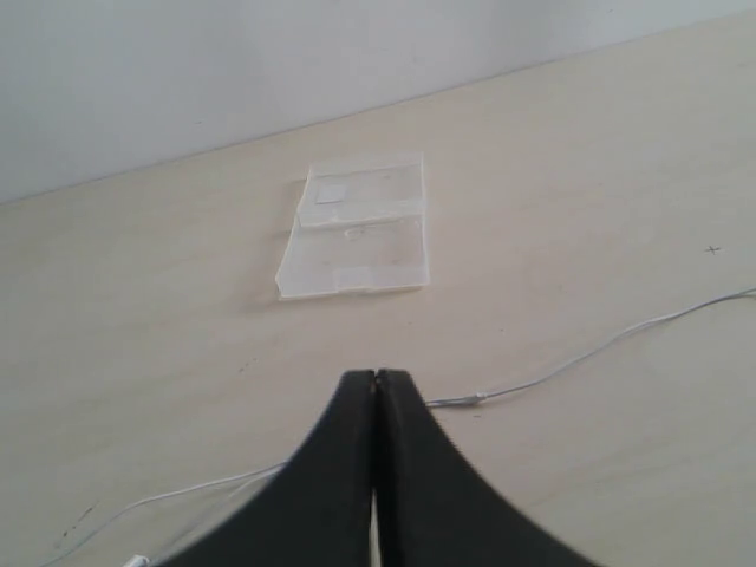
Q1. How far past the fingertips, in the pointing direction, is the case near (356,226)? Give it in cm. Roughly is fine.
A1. around 36 cm

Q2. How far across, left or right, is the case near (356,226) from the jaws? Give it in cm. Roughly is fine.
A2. 2 cm to the left

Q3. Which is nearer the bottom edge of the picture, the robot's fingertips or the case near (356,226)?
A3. the robot's fingertips

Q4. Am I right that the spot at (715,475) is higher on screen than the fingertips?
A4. no

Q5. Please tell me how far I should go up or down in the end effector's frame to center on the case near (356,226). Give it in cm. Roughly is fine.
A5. 7 cm down

